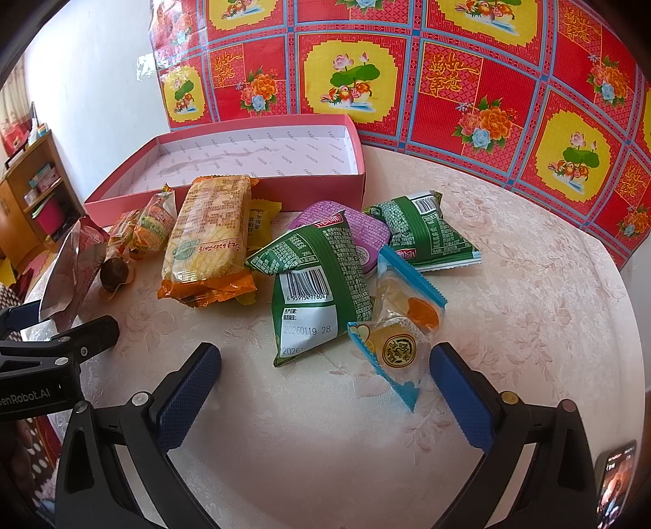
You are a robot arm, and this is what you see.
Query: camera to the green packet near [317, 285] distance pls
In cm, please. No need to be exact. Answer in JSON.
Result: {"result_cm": 10}
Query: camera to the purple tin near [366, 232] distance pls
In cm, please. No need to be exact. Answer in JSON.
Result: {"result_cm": 15}
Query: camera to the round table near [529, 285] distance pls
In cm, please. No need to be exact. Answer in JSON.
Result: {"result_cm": 14}
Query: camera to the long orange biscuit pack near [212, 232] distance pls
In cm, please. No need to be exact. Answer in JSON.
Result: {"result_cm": 11}
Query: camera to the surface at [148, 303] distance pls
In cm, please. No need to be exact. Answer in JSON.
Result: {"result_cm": 13}
